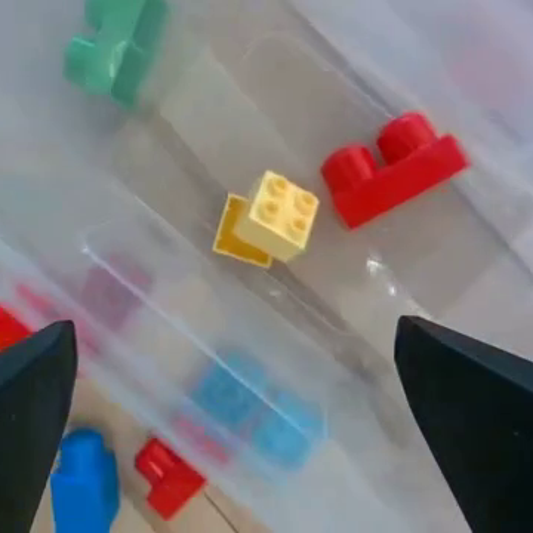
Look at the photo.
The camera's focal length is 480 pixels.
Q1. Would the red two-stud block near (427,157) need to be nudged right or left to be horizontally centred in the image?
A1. left

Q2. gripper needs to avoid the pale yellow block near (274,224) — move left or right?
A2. left

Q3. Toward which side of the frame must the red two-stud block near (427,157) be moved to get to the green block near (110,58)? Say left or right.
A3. left

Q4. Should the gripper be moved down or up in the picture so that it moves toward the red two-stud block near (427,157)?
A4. up

